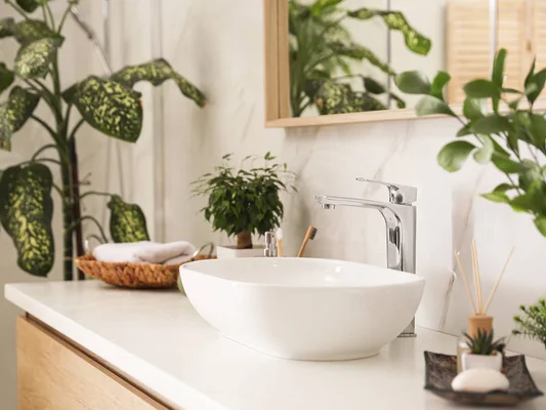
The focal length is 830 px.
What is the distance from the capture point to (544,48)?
1.24 meters

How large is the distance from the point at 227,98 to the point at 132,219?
447 millimetres

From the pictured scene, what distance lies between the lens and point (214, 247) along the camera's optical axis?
2.32 meters

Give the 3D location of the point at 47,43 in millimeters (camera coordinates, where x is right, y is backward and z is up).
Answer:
(-586, -2165, 420)

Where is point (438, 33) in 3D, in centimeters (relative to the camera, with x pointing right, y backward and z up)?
(29, -145, 30)

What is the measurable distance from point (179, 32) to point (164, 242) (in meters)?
0.66

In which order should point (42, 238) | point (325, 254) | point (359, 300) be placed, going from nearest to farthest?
point (359, 300) → point (325, 254) → point (42, 238)

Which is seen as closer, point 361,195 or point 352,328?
point 352,328

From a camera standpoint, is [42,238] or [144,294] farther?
[42,238]

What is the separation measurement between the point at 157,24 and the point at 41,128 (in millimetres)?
557

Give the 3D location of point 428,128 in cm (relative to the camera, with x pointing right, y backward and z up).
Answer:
(28, -149, 14)

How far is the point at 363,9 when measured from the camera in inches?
65.6

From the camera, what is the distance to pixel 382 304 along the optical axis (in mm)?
1137

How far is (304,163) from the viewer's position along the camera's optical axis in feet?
6.17

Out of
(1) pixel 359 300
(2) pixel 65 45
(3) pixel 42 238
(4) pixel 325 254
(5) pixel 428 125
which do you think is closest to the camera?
(1) pixel 359 300

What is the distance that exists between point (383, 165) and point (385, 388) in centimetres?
65

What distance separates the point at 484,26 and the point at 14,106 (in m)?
1.37

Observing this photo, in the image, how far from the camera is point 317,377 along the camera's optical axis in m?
1.10

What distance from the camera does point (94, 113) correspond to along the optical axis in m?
2.15

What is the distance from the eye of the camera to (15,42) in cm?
276

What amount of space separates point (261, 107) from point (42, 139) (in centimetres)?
108

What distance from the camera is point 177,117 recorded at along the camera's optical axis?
2541mm

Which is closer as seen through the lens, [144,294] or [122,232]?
[144,294]
